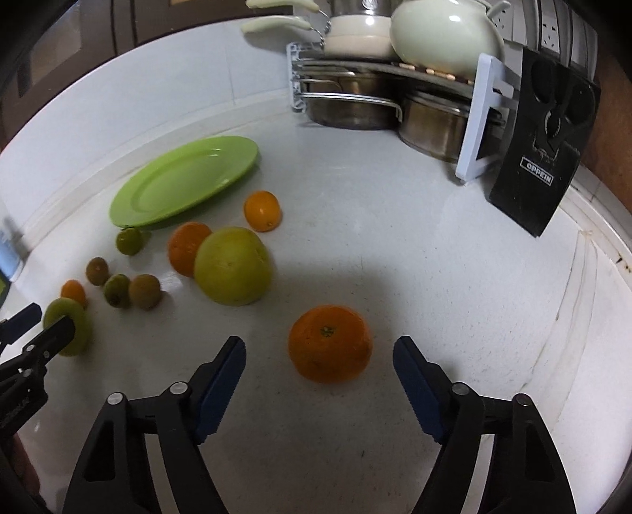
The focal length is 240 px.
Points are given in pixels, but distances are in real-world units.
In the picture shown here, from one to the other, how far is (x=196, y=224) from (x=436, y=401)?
18.0 cm

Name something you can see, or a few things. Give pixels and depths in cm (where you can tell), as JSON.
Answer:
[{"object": "big yellow-green fruit", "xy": [233, 271], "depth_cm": 12.8}, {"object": "black knife block", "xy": [541, 146]}]

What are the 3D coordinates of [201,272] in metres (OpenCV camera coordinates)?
(-0.070, 0.001, 0.133)

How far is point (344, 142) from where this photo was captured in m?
0.332

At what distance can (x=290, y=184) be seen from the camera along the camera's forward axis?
255 millimetres

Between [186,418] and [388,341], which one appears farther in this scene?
[388,341]

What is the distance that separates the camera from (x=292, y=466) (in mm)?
96

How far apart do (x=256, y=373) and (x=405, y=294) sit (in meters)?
0.110

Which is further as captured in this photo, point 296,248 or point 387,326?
point 296,248

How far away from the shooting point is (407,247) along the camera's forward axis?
0.623 feet

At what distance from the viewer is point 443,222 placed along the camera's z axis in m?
0.210

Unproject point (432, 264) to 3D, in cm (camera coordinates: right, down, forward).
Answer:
(8.9, -0.6, 17.8)

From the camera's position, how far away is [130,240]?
186 millimetres

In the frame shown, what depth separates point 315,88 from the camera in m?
0.327

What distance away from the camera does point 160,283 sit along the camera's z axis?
17.3cm

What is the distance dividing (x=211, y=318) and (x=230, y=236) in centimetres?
6.1

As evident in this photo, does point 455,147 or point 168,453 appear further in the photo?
point 455,147

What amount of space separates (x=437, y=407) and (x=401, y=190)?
0.229m
